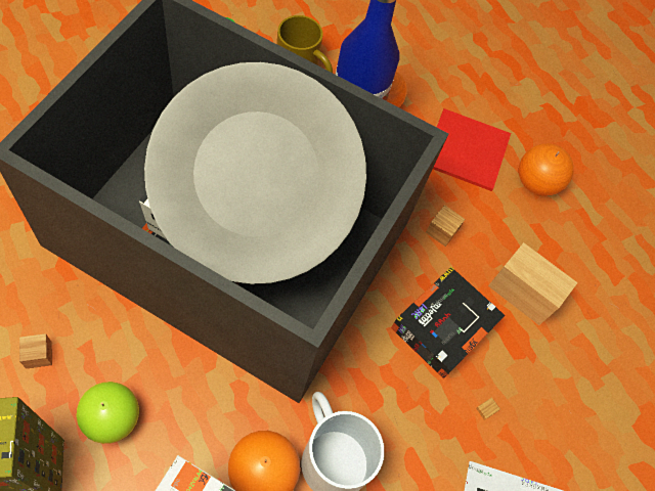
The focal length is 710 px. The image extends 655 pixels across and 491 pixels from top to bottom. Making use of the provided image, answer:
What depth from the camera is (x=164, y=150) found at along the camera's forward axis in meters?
0.771

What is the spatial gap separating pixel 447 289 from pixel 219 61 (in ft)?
1.368

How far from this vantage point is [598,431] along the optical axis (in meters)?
0.903

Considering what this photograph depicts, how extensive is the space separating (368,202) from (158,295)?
32.6 centimetres

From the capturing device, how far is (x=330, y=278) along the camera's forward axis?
949mm

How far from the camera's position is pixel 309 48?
1.026 m

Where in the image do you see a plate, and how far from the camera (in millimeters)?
(255, 172), 789 millimeters

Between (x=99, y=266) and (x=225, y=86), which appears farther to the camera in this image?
(x=99, y=266)

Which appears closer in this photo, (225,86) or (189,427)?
(225,86)

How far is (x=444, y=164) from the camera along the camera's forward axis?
105.0cm

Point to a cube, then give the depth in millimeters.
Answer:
(444, 225), 971 millimeters

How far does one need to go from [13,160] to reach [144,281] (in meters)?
0.193

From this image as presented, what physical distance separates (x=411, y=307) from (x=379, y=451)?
205 millimetres

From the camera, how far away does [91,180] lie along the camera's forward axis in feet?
3.054

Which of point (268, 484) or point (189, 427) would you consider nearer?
point (268, 484)

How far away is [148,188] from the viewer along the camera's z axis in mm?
766

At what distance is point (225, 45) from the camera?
34.18 inches

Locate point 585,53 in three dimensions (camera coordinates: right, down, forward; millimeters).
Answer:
(430, -320, 1192)

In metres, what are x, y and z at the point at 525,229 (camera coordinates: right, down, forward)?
(0.284, -0.023, 1.024)
